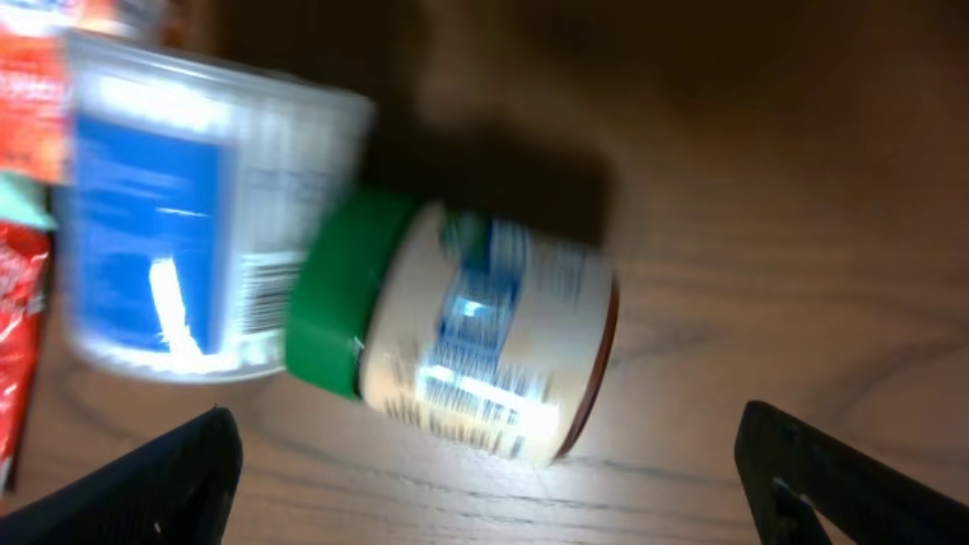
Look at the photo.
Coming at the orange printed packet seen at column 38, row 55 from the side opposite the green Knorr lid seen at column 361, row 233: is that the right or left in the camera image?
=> left
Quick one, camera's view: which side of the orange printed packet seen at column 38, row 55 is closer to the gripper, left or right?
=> right
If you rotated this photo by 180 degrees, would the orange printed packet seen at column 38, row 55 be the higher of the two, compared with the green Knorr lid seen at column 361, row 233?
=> no
